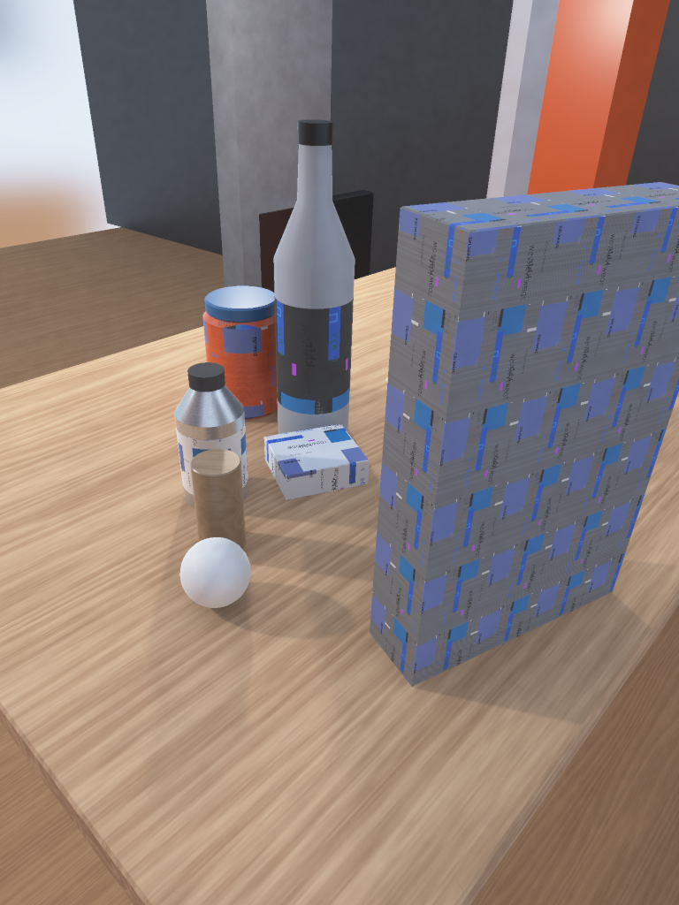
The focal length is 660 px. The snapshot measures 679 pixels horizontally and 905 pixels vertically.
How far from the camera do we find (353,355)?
35.15 inches

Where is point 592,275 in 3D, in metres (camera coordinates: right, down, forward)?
(0.127, -0.089, 0.332)

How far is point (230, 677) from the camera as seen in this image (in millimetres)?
437

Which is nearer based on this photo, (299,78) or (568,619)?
(568,619)

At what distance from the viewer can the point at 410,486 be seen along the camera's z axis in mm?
374

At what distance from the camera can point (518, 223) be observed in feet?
0.970

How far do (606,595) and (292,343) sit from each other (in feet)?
1.152

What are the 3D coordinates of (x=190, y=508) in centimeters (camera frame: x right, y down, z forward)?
(-13.3, 5.0, 59.3)

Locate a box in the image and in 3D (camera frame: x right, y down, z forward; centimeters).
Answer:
(316,461), at (-2.2, 0.9, 61.3)

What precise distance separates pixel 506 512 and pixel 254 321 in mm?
379

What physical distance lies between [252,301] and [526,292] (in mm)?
419

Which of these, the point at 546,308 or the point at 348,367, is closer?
the point at 546,308

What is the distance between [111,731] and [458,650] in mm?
224

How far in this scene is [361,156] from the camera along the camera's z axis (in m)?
3.575

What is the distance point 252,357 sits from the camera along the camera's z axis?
2.268 feet

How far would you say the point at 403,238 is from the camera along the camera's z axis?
32.3 cm

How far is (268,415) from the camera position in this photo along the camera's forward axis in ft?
2.439
